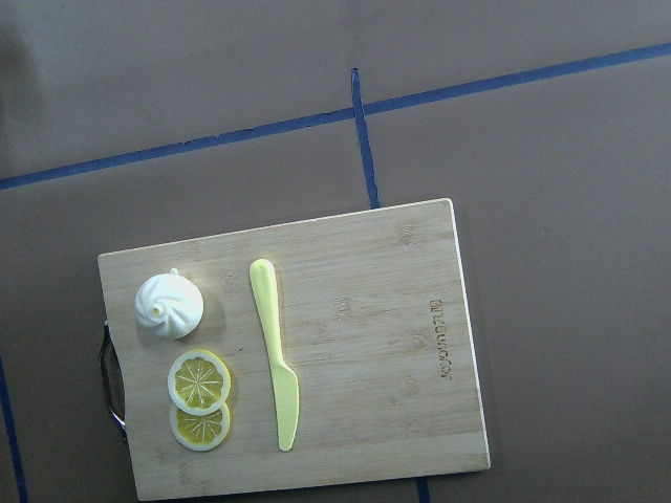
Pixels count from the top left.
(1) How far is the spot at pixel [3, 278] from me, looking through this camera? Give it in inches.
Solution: The spot at pixel [3, 278] appears at a camera distance of 19.1 in.
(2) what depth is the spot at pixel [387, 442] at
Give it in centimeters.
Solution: The camera sees the spot at pixel [387, 442] at a depth of 43.4 cm.
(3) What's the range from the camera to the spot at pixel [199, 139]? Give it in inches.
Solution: The spot at pixel [199, 139] sits 18.0 in from the camera.
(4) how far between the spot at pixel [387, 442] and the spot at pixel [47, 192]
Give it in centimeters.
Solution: The spot at pixel [47, 192] lies at a distance from the spot at pixel [387, 442] of about 40.2 cm.
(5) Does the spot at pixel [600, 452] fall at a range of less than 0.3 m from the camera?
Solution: No
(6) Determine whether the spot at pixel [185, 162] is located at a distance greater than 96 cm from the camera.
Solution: No
